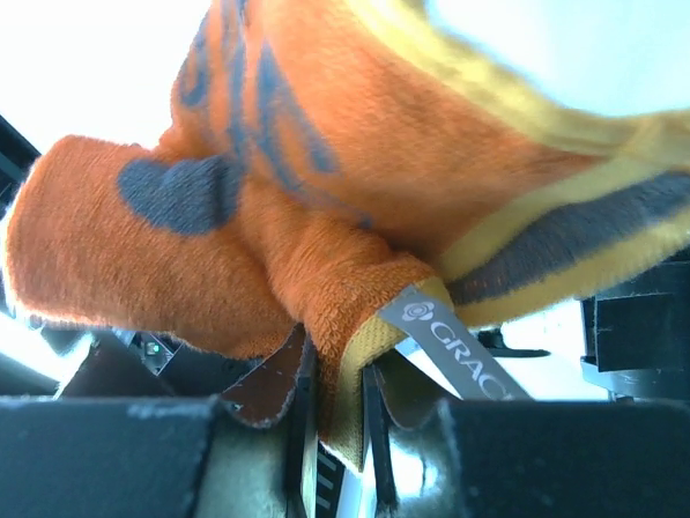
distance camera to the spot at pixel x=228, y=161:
0.13 m
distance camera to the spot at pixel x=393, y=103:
0.09 m
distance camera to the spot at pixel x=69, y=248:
0.13 m
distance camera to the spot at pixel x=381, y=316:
0.10 m
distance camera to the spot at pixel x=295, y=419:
0.08 m
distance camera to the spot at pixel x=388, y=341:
0.10 m
